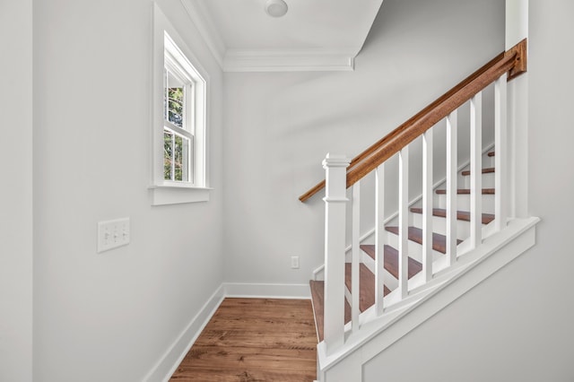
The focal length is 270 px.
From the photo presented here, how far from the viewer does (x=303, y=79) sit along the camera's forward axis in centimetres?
256

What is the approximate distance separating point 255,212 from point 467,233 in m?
1.69

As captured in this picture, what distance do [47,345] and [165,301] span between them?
707 mm

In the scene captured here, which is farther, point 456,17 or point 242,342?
point 456,17

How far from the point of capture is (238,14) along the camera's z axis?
81.0 inches

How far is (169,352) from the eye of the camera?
150cm

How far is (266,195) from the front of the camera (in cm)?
260

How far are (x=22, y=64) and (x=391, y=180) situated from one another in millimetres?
2491

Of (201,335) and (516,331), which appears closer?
(516,331)

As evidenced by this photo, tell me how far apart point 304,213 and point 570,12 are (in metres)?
2.03

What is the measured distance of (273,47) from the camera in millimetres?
2467

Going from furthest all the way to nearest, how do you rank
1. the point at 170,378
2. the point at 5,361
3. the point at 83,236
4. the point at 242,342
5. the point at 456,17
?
the point at 456,17, the point at 242,342, the point at 170,378, the point at 83,236, the point at 5,361

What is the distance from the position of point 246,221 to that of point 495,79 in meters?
2.07

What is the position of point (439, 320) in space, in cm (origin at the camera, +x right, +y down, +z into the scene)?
(68, 58, 122)

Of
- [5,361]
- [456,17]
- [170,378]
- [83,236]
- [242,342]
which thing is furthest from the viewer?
[456,17]

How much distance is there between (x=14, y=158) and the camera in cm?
67

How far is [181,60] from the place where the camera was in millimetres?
1762

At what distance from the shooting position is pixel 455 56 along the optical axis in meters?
2.53

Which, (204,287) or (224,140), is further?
(224,140)

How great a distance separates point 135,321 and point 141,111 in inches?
37.1

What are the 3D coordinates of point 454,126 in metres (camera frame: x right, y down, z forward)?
(0.75, -0.29, 1.23)

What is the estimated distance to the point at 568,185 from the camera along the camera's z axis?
4.09 feet

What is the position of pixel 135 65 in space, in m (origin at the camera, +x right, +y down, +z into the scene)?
(-0.67, -0.55, 1.21)
